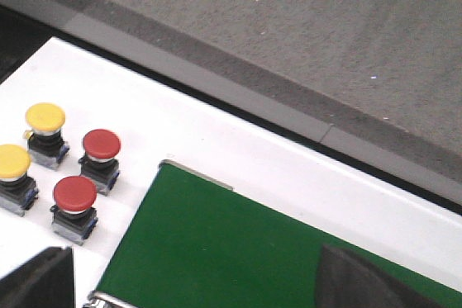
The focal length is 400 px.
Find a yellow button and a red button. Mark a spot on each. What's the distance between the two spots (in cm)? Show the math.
Yellow button: pixel (7, 161), depth ≈ 36.8 cm
Red button: pixel (75, 191), depth ≈ 36.6 cm
Offset in the image plane ≈ 6.7 cm
Depth offset = 36.8 - 36.6 = 0.2 cm
Distance = √(offset in the image plane² + depth offset²) = √(6.7² + 0.2²) = 6.7 cm
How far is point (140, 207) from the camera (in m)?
0.384
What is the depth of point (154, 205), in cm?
38.5
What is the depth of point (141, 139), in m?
0.514
